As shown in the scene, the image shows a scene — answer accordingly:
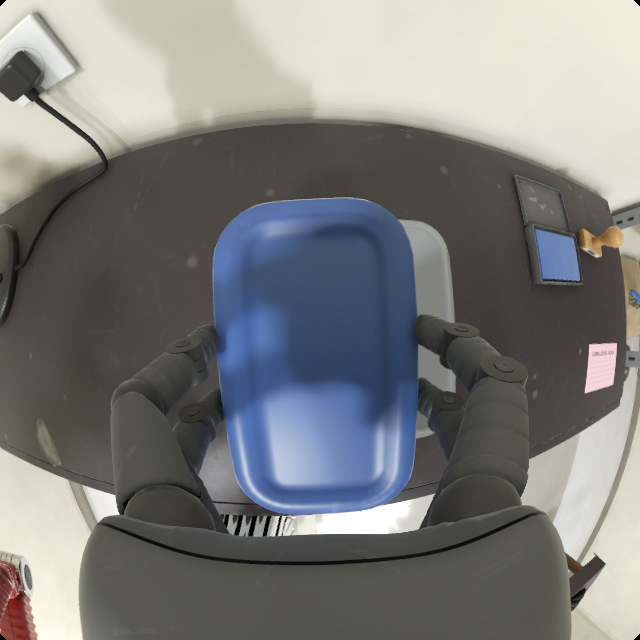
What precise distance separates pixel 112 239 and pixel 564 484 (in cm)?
261.3

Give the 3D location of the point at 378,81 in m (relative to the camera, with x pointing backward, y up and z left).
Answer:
(-0.186, 0.232, -0.057)

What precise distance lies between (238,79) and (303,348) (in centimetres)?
25.3

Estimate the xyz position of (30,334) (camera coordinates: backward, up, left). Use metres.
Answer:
(-0.208, -0.019, 0.383)

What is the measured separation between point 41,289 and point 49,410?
6.16 inches

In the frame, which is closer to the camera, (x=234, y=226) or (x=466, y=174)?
(x=234, y=226)

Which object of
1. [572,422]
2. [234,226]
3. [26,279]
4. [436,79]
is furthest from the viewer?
[572,422]

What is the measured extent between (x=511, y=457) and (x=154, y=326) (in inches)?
10.66

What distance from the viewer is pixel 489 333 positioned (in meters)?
0.25

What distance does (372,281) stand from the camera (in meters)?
0.12

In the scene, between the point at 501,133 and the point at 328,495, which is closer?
the point at 328,495

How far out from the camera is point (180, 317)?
0.744 ft

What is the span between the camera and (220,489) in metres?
0.23

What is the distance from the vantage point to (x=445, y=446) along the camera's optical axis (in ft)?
0.32

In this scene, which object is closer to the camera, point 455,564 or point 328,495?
point 455,564

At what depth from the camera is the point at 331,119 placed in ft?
0.82

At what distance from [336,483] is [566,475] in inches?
91.63

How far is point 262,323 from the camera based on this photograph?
12.6 centimetres

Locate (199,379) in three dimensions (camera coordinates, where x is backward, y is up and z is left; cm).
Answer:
(-10.2, -2.5, 5.0)

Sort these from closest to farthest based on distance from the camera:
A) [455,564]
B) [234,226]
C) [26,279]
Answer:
[455,564] → [234,226] → [26,279]

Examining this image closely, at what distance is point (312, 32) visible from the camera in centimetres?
12.7

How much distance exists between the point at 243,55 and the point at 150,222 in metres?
0.18

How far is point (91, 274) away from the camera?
21.9 centimetres
